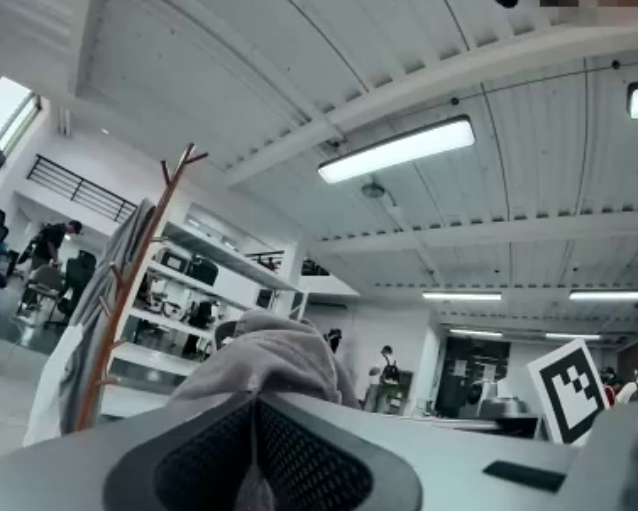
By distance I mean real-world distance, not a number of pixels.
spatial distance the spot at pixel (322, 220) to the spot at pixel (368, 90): 6.7 ft
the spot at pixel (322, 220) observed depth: 11.8 ft
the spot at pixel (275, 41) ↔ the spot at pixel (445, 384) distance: 25.3 ft
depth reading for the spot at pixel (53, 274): 7.0 ft
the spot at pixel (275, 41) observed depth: 4.6 ft
